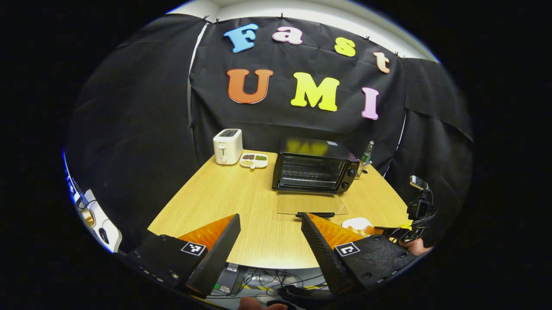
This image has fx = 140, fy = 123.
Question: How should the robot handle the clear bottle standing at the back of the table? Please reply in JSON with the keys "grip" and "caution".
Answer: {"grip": "close the jaws gently around the middle of the body", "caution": "keep it upright and avoid knocking it against its neighbour"}

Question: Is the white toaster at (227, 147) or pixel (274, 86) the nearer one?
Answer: The white toaster at (227, 147)

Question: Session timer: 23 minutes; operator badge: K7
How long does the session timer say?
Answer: 23 minutes

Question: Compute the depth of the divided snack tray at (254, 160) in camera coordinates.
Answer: Approximately 72.3 centimetres

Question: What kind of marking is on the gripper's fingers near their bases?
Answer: Each side carries a square black-and-white marker like a simple coded tag.

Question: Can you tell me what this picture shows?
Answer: A fisheye view over a two-jawed gripper shows a wooden table with small kitchen appliances, in front of a black curtain with colourful letters.

